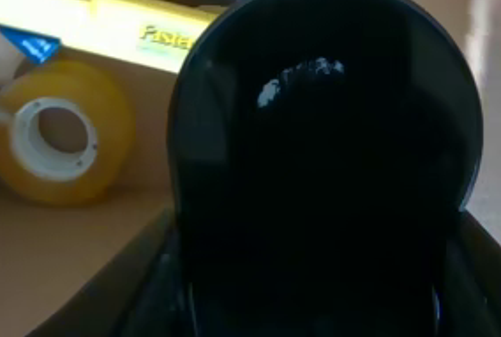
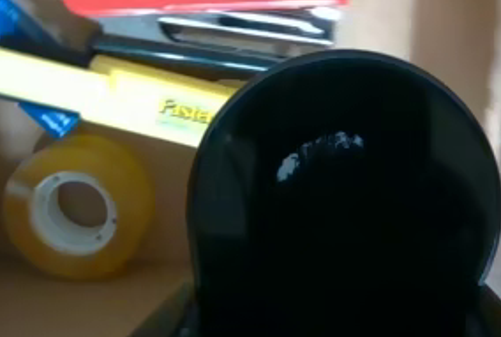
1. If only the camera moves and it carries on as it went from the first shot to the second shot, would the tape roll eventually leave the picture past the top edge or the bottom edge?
The bottom edge
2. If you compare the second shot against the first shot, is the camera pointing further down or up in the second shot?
Up
